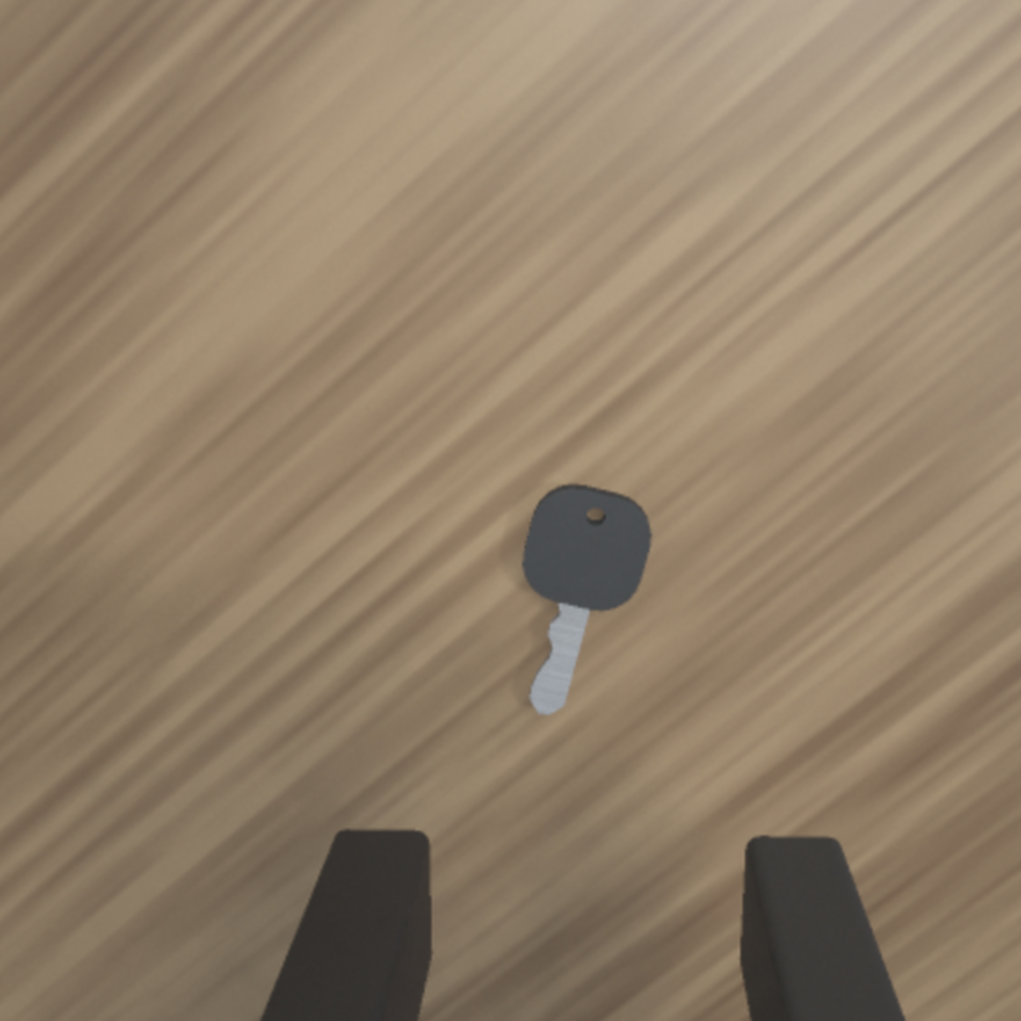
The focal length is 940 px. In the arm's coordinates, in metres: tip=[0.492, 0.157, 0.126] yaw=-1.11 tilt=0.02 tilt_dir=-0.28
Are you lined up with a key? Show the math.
Key: at (581, 571)
Where the gripper would land: (587, 622)
Error right in the picture: about -0.001 m
Error up in the picture: about 0.013 m
Picture right, in the arm's axes = (cos(yaw), sin(yaw)) = (cos(-1.11), sin(-1.11)) = (0.445, -0.896)
Picture up, in the arm's axes = (-sin(yaw), cos(yaw)) = (0.896, 0.445)
Move = error right * picture right + error up * picture up = -0.001 * (0.445, -0.896) + 0.013 * (0.896, 0.445) = (0.011, 0.007) m
Goal = tip + move = (0.492, 0.157) + (0.011, 0.007) = (0.503, 0.164) m
Distance to move = sqrt(0.011^2 + 0.007^2) = 0.013 m
Lined up (within 0.02 m)? 0.013 < 0.02, so yes
